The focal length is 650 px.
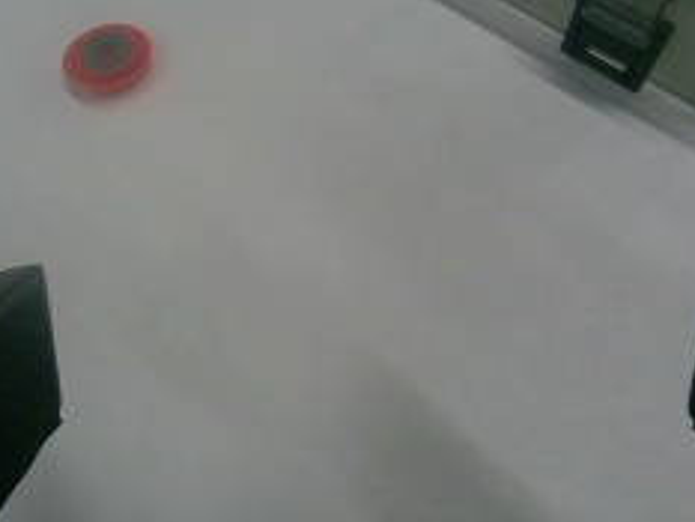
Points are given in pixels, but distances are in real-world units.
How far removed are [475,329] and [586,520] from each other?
0.05 m

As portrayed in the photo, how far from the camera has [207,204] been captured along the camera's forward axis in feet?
0.61

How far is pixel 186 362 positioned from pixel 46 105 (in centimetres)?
10.5

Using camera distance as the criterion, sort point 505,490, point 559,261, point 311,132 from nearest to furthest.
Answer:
point 505,490, point 559,261, point 311,132

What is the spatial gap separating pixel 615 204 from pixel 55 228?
16.0 cm

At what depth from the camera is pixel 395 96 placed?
20.5cm

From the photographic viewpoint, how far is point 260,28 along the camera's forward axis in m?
0.22

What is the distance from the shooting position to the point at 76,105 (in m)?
0.21

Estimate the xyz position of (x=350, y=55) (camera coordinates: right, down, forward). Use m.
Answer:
(0.001, -0.068, 0.214)

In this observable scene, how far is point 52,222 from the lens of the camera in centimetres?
18.5

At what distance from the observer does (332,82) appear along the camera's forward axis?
0.21m

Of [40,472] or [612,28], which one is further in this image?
[612,28]

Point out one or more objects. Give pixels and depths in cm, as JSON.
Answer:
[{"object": "disc", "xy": [108, 55], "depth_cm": 20.7}, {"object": "black latch", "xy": [615, 34], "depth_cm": 18.6}]

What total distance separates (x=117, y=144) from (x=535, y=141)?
127mm

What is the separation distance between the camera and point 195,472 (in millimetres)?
151

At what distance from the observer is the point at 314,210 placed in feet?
0.61

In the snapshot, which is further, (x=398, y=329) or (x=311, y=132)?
(x=311, y=132)

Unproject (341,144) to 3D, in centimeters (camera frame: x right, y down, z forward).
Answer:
(-0.2, -3.5, 19.7)
